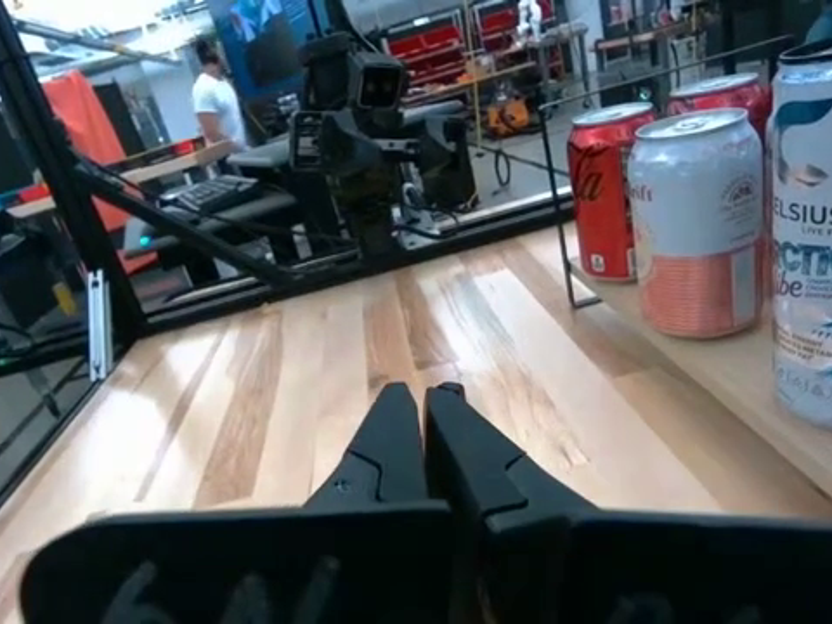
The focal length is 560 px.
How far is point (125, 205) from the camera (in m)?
0.733
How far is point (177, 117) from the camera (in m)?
3.631
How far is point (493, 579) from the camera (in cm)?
6.3
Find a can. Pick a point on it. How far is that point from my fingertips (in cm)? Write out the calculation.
Where the fingertips would meet: pixel (424, 411), depth ≈ 10.9 cm
Can: pixel (602, 136), depth ≈ 38.6 cm
Ahead = object depth - fingertip depth = 38.6 - 10.9 = 27.7 cm
Right of the fingertips ≈ 15.0 cm
Down from the fingertips ≈ -14.3 cm
Total distance = sqrt(ahead^2 + right^2 + down^2) = sqrt(27.7^2 + 15.0^2 + (-14.3)^2) = 34.6 cm
